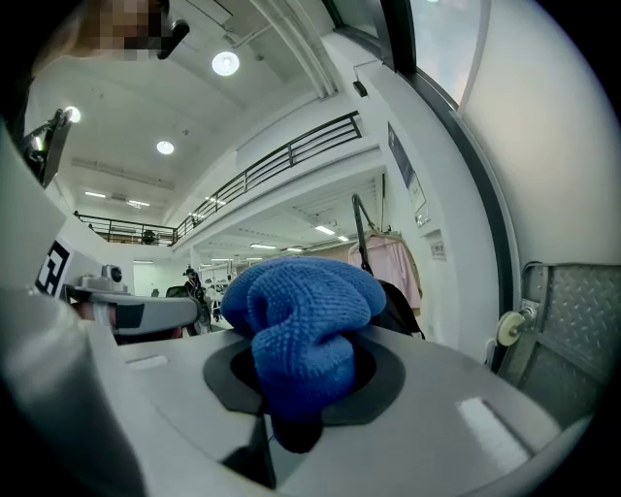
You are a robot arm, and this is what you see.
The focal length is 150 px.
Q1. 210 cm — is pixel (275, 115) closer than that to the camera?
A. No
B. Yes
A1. A

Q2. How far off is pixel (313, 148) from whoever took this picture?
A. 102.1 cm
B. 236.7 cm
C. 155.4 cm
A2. B

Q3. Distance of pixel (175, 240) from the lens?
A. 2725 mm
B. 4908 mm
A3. B

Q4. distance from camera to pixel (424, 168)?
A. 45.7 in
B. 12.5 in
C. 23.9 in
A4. C

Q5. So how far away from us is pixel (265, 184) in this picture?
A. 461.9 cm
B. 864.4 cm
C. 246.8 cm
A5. C

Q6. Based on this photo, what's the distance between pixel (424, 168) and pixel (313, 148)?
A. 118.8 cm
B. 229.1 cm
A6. B

